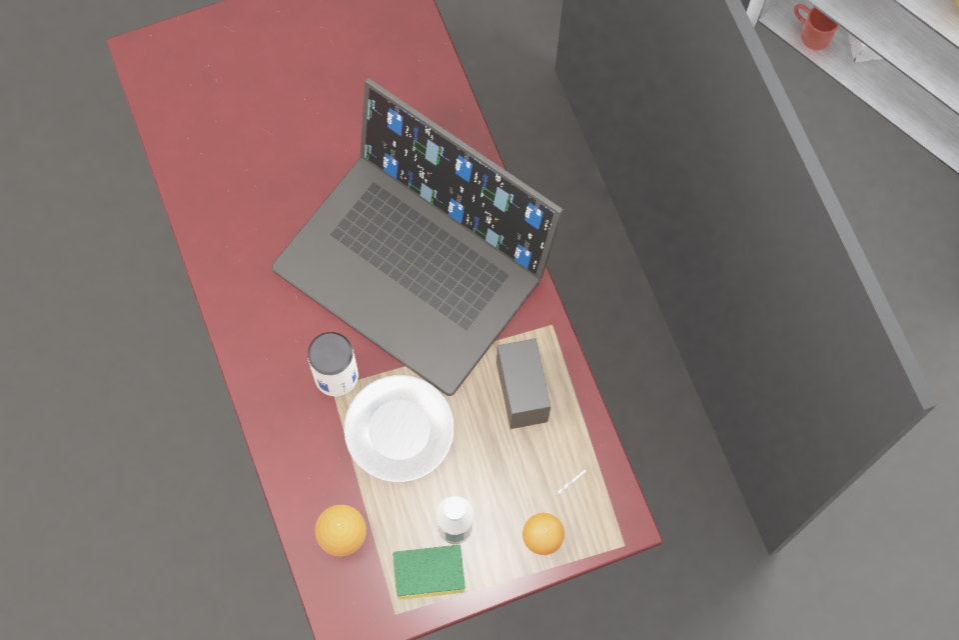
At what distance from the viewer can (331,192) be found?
250.3 cm

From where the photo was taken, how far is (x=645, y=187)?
2.981 m

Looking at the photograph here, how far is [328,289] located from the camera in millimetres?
2451

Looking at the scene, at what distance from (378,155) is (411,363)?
332mm

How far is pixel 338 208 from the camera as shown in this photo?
8.179ft

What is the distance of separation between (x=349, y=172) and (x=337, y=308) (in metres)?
0.226

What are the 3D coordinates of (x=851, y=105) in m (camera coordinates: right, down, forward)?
(0.783, -0.451, 3.353)

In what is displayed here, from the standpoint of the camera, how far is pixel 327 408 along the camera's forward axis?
2.405 metres

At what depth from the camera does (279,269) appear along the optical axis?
2461 mm

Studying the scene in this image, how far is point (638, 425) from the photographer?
313.2 cm

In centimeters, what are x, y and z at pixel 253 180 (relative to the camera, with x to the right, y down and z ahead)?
(-35.8, -22.0, 252.0)

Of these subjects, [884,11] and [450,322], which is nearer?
[450,322]

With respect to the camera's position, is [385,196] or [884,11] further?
[884,11]

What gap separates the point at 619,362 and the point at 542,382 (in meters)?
0.867

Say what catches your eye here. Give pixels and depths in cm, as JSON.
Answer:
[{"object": "sponge", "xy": [429, 572], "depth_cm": 228.9}, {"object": "plate", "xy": [399, 428], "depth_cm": 239.2}]

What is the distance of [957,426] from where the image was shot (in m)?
3.138

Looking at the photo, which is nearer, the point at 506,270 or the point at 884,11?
the point at 506,270

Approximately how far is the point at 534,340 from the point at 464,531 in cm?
30.0
